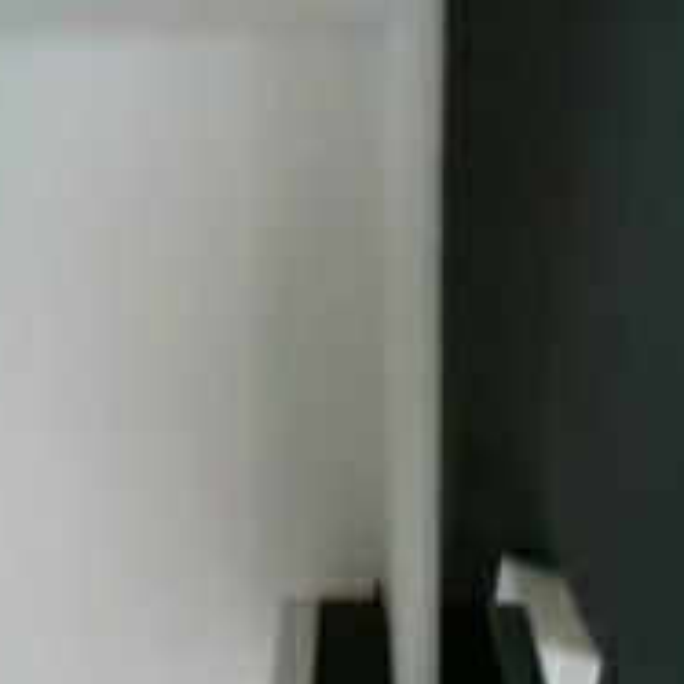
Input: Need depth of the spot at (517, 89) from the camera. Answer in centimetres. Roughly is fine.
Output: Around 17 cm.
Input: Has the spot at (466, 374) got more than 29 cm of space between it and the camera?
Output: No.
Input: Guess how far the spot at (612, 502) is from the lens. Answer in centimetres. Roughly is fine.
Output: Around 18 cm.
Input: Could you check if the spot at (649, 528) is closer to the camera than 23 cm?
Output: Yes.
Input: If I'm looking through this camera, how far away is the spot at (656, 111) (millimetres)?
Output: That's 166 mm.
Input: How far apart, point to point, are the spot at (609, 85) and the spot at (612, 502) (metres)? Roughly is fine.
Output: Somewhere around 0.07 m.
